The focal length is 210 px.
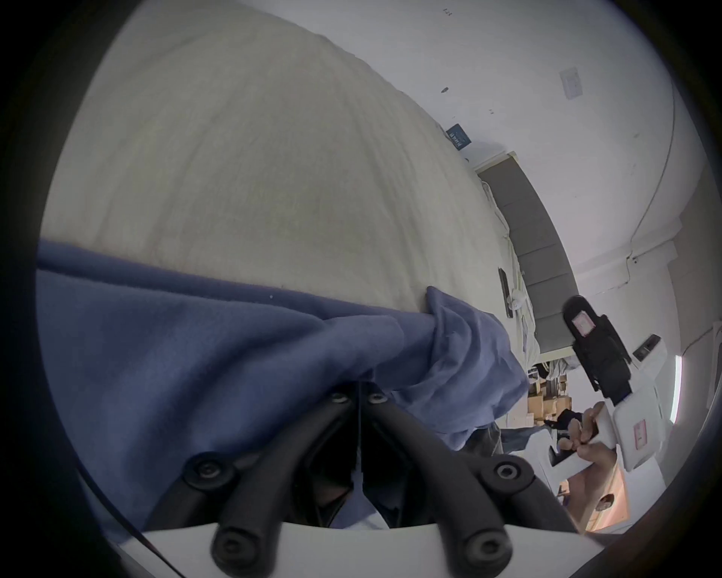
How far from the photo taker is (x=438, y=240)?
10.89 inches

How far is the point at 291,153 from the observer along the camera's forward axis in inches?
5.35

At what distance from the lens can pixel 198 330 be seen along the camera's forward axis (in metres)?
0.067

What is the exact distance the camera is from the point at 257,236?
10.6 centimetres

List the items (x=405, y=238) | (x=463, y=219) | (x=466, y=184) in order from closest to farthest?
(x=405, y=238), (x=463, y=219), (x=466, y=184)

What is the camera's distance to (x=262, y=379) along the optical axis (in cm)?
7.6

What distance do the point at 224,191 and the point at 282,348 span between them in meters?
0.091

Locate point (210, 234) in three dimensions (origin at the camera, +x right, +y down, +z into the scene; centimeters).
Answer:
(-7.5, -2.7, 8.7)

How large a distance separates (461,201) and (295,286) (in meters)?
0.511

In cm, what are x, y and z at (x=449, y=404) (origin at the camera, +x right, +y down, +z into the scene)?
(6.6, 8.6, 13.7)

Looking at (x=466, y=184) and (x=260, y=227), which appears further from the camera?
(x=466, y=184)

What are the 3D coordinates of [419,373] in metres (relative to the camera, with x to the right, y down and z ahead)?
(0.042, 0.060, 0.144)

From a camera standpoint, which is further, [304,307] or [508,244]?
[508,244]

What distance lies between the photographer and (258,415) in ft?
0.231

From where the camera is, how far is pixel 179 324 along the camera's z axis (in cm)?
6.2

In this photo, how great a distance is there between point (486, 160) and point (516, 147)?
25.6 centimetres

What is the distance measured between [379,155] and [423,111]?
3.016ft

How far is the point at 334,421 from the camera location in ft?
0.235

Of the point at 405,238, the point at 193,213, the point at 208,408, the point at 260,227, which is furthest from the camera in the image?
the point at 405,238

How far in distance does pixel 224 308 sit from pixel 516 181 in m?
1.429

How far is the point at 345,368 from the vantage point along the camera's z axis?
0.332 ft

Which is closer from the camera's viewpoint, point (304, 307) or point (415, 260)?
point (304, 307)

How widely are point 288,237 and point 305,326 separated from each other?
0.056 m
